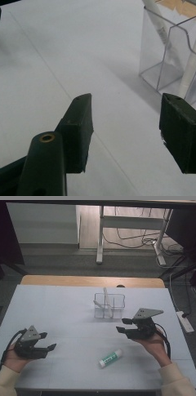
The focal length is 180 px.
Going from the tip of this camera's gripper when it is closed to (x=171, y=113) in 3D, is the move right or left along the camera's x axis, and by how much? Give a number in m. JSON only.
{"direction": "right", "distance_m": 0.019}

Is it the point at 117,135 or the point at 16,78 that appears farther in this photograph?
the point at 16,78

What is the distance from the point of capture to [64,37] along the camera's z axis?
1.154 ft

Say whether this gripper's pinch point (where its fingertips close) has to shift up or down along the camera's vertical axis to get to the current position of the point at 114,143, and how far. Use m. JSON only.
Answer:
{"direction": "down", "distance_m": 0.045}

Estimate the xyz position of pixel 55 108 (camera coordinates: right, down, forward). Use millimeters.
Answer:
(-57, 14, 242)

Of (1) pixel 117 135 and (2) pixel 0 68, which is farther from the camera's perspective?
(2) pixel 0 68

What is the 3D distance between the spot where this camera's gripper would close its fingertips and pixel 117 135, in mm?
101

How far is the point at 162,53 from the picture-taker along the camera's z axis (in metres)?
0.191

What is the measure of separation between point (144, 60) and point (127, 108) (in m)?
0.068

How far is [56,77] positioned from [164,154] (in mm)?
189

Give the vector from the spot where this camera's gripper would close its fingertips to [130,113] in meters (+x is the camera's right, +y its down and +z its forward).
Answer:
(0.024, 0.013, 0.112)

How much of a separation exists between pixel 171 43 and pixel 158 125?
0.094 m

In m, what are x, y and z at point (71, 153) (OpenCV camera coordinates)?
(-0.011, 0.023, 0.076)

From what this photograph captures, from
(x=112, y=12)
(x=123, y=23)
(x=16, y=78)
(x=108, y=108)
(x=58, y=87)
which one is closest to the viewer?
(x=108, y=108)

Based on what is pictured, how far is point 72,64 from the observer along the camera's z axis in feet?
0.970

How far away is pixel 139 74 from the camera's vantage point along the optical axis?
0.862 feet

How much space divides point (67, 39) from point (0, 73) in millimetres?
131

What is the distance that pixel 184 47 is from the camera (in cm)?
16.0

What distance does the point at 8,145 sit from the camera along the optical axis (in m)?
0.214

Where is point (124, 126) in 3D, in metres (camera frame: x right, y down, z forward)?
(0.032, 0.034, 0.212)

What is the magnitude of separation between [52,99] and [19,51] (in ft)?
0.479

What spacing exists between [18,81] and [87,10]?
244 millimetres

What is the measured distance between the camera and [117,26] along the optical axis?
14.13 inches

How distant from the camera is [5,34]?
379 mm

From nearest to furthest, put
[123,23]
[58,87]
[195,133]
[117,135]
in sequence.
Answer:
[195,133] → [117,135] → [58,87] → [123,23]

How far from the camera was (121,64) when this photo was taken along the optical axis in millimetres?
284

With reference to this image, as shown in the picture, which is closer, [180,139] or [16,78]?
[180,139]
